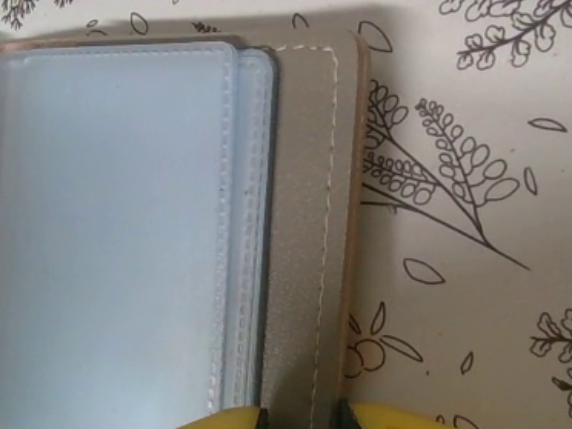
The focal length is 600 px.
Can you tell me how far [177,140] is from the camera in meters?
0.10

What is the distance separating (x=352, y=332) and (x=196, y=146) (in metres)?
0.04

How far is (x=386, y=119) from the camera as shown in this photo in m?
0.09

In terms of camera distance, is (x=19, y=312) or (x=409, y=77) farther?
(x=19, y=312)

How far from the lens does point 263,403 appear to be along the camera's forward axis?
0.09m

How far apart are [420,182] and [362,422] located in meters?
0.04

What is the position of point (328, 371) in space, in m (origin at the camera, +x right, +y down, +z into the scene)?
(0.006, 0.023, 0.088)

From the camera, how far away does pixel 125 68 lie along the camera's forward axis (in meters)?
0.10

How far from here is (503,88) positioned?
3.31 inches

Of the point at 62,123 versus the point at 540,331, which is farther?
the point at 62,123

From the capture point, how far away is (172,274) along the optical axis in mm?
97

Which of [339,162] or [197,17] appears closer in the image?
[339,162]

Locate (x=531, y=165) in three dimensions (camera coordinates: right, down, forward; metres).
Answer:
(0.034, -0.007, 0.082)

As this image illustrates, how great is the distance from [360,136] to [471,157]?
0.02 metres

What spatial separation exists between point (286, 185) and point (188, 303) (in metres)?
0.03

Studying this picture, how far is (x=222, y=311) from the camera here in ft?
0.31

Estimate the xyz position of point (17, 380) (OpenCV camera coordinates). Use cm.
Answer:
(-5.0, 3.1, 11.3)

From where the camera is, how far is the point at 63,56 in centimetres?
10.7

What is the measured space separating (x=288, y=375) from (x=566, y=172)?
0.161 ft

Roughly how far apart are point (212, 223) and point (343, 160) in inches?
0.90

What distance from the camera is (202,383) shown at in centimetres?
9.5
